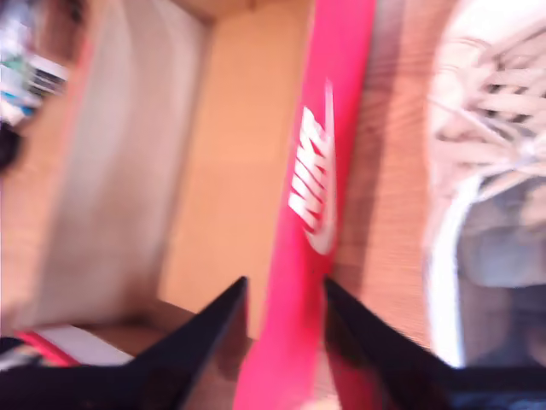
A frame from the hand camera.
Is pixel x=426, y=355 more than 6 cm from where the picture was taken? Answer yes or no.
Yes.
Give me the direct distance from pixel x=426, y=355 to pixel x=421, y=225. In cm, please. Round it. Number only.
18
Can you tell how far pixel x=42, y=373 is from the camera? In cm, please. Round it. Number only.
6
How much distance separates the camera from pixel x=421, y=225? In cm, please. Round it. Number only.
25
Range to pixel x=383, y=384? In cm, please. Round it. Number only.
7
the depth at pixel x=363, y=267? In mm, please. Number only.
273
